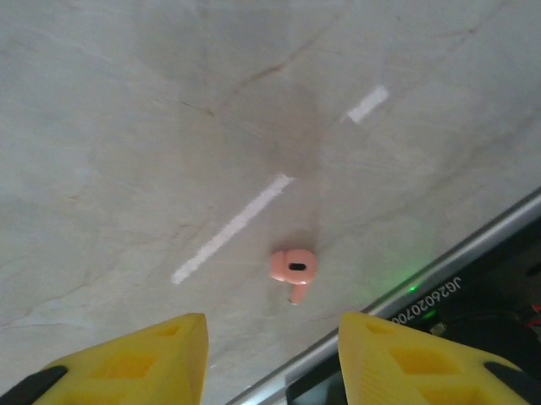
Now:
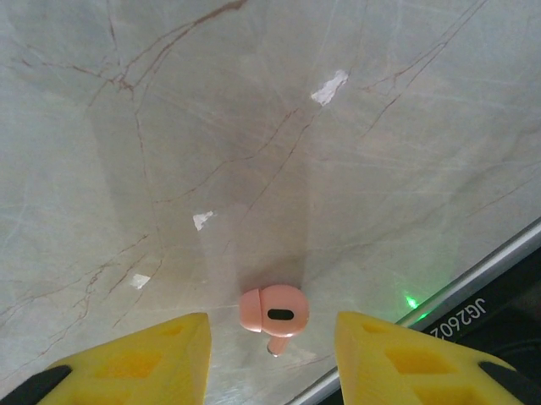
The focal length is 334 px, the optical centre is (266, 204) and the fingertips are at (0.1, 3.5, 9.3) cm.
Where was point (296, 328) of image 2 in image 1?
[308, 277]
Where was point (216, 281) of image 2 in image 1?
[254, 243]
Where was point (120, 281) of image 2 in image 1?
[191, 238]
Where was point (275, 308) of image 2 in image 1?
[294, 262]
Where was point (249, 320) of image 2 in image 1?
[275, 271]
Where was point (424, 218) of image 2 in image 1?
[406, 208]
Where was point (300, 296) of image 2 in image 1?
[312, 256]
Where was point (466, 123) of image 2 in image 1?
[432, 140]
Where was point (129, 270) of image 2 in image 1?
[197, 230]
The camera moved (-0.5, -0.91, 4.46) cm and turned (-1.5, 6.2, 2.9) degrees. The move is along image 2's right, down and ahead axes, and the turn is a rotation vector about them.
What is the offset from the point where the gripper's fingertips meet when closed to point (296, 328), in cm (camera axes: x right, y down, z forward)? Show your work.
In image 1: (308, 277)
Lens distortion: small
Without the rotation = (308, 277) rotated by (1.5, -6.2, -2.9) degrees = (275, 266)
Shift in y = 266 - 328 = -62 px
Pixels from centre = 266 - 204 = 62 px
Depth = (focal length * move down - pixels from centre * move ahead) / shift = (334 * (-0.91) - 62 * 4.46) / (-62) = (-303.94 - 276.52) / (-62) = -580.46 / (-62) = 9.4 cm
Right of the camera = (x - centre x) * depth / focal length = (296 - 266) * 9.4 / 334 = 0.8 cm
Down from the camera = (y - centre y) * depth / focal length = (328 - 204) * 9.4 / 334 = 3.5 cm
Offset = (right, down, depth) - fingertips = (0.8, 3.5, 9.4) - (0.1, 3.5, 9.3) = (0.7, 0.0, 0.1) cm
Between the fingers? yes
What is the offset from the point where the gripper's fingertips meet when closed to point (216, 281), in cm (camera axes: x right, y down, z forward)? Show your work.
In image 1: (254, 243)
Lens distortion: small
Without the rotation = (254, 243) rotated by (1.5, -6.2, -2.9) degrees = (219, 236)
Shift in y = 236 - 281 = -45 px
Pixels from centre = 236 - 204 = 32 px
Depth = (focal length * move down - pixels from centre * move ahead) / shift = (334 * (-0.91) - 32 * 4.46) / (-45) = (-303.94 - 142.72) / (-45) = -446.66 / (-45) = 9.9 cm
Right of the camera = (x - centre x) * depth / focal length = (216 - 266) * 9.9 / 334 = -1.5 cm
Down from the camera = (y - centre y) * depth / focal length = (281 - 204) * 9.9 / 334 = 2.3 cm
Offset = (right, down, depth) - fingertips = (-1.5, 2.3, 9.9) - (0.1, 3.5, 9.3) = (-1.6, -1.2, 0.6) cm
Between the fingers? maybe
